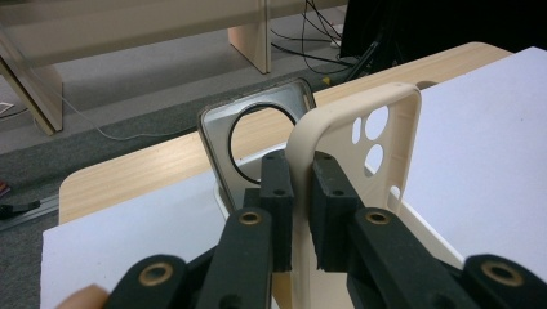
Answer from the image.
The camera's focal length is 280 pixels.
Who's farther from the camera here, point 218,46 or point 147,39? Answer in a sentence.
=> Between point 218,46 and point 147,39, the object deeper in the scene is point 218,46.
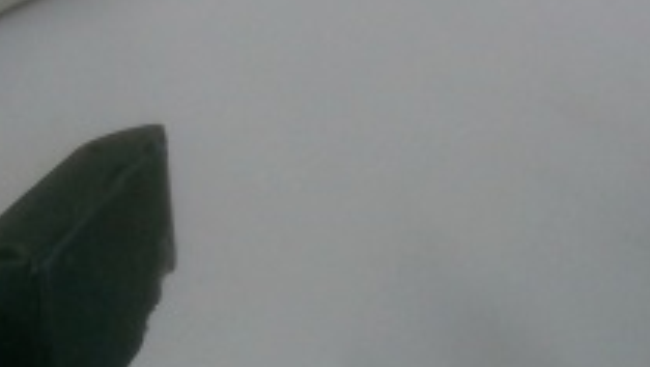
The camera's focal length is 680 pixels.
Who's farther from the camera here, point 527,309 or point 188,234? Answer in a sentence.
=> Between point 527,309 and point 188,234, the object deeper in the scene is point 188,234.
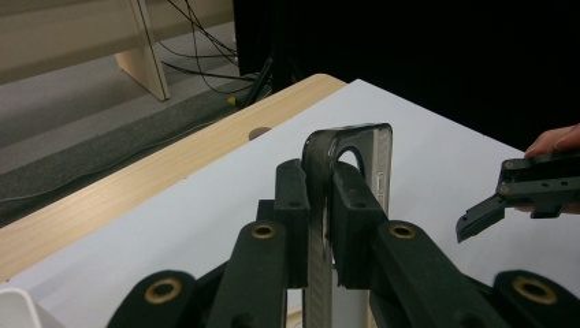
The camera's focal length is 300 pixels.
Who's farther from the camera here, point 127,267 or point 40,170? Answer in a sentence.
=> Between point 127,267 and point 40,170, the object deeper in the scene is point 40,170.
